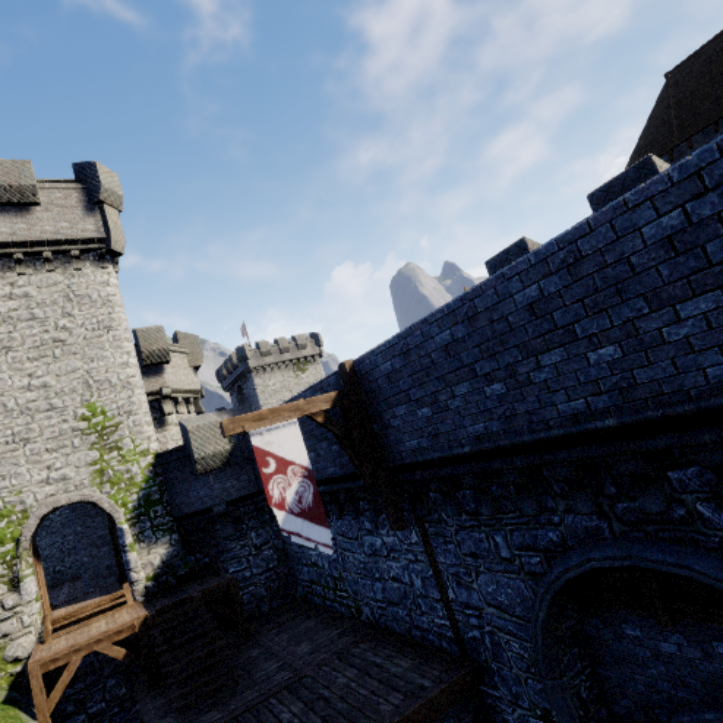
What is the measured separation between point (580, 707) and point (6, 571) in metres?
16.7

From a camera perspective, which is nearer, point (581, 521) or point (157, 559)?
point (581, 521)

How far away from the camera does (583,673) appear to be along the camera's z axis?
8.99 metres

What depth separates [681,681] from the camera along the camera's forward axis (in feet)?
25.6

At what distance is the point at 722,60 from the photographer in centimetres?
2906

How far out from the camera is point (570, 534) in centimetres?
780

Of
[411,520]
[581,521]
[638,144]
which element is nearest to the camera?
[581,521]

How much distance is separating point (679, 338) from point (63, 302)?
19.8 metres

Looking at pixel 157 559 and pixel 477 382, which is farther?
pixel 157 559

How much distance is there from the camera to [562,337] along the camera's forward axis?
22.1ft

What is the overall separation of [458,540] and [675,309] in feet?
20.8

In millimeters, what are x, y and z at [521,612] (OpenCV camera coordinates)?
(2926, 4655, 8930)

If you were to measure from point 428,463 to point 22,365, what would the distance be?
15.7m

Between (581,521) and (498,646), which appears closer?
(581,521)

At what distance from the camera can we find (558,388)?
6.94m

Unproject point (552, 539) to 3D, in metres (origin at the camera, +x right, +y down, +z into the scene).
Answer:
(3.14, 2.97, 8.09)

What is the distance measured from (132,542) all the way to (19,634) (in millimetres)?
4069

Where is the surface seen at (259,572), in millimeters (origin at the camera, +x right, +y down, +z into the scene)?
(-4004, 8240, 17879)

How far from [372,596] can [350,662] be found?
193 centimetres

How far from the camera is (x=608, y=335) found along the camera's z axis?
6.25 m

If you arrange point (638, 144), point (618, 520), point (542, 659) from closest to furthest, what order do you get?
point (618, 520) → point (542, 659) → point (638, 144)

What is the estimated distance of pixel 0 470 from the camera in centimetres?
1518

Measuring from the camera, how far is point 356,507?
13.0m
